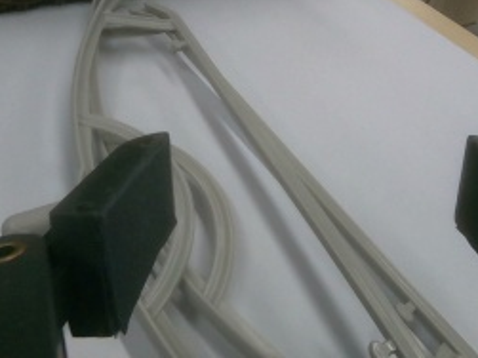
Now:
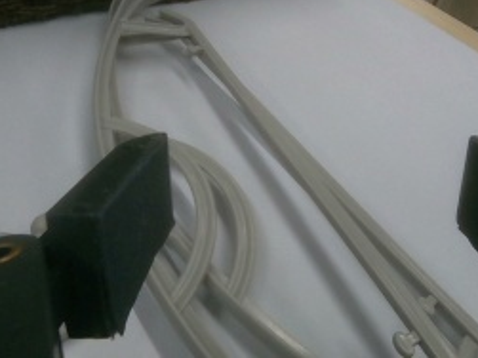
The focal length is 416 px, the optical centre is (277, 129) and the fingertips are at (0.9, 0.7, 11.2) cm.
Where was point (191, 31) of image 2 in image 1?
[176, 25]
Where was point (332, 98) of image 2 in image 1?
[318, 96]
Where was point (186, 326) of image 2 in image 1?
[159, 333]
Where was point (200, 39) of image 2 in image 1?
[185, 33]
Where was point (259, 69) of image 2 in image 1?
[246, 65]
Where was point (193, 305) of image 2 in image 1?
[167, 310]
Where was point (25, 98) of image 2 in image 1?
[2, 91]
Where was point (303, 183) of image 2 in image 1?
[285, 185]
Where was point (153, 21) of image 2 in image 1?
[138, 14]
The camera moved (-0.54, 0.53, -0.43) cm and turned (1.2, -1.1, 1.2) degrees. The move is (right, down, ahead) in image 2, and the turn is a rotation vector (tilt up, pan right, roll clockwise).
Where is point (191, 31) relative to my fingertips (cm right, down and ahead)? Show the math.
Match in image 1: (176, 25)
Lens distortion: small
Without the rotation = (176, 25) rotated by (-1.2, 1.1, -1.2) degrees = (183, 37)
Shift in x = 183 - 191 = -8 px, too small to triangulate
Depth by eye ~ 32.9 cm
Right of the camera = (x - centre x) * depth / focal length = (191 - 277) * 32.9 / 416 = -6.8 cm
Down from the camera = (y - centre y) * depth / focal length = (31 - 129) * 32.9 / 416 = -7.8 cm
From the fingertips = (right, down, depth) - fingertips = (-6.8, -7.8, 32.9) - (0.9, 0.7, 11.2) = (-7.7, -8.5, 21.7) cm
Between the fingers? no
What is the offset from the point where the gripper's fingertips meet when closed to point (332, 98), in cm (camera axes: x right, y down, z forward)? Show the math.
Match in image 1: (318, 96)
Lens distortion: small
Without the rotation = (318, 96) rotated by (-1.2, 1.1, -1.2) degrees = (325, 104)
Shift in x = 325 - 332 = -7 px, too small to triangulate
Depth by eye ~ 33.3 cm
Right of the camera = (x - centre x) * depth / focal length = (332 - 277) * 33.3 / 416 = 4.4 cm
Down from the camera = (y - centre y) * depth / focal length = (98 - 129) * 33.3 / 416 = -2.5 cm
From the fingertips = (right, down, depth) - fingertips = (4.4, -2.5, 33.3) - (0.9, 0.7, 11.2) = (3.5, -3.2, 22.1) cm
Between the fingers? no
